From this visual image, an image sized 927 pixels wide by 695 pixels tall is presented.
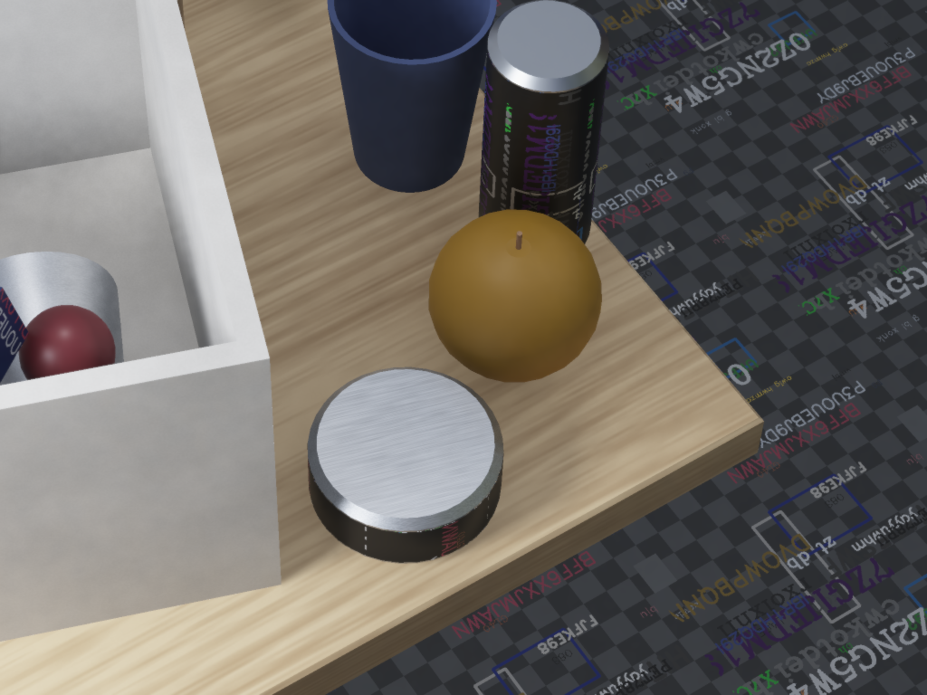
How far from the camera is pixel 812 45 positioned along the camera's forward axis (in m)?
2.391

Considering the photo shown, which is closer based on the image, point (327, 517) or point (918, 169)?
point (327, 517)

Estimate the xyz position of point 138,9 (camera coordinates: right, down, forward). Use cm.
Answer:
(-14.6, -15.1, 124.3)

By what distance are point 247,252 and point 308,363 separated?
0.070 meters

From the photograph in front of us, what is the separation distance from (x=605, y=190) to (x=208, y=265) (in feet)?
3.910

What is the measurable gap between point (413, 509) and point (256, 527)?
0.229 feet

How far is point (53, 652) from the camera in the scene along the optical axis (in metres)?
1.177

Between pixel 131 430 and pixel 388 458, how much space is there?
155mm

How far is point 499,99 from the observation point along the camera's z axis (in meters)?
1.213

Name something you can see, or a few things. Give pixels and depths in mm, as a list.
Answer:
- ball (65, 342): 1133 mm
- can (543, 112): 1205 mm

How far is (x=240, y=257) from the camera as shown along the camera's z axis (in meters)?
1.088

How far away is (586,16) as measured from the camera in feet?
3.981

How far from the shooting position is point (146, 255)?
1.295 metres

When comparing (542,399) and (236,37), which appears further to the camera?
(236,37)

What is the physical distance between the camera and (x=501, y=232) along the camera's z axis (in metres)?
1.224

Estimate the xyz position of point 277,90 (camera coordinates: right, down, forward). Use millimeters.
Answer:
(-91, -126, 1360)

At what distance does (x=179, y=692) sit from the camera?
1.167 meters

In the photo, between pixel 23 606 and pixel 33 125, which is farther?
pixel 33 125
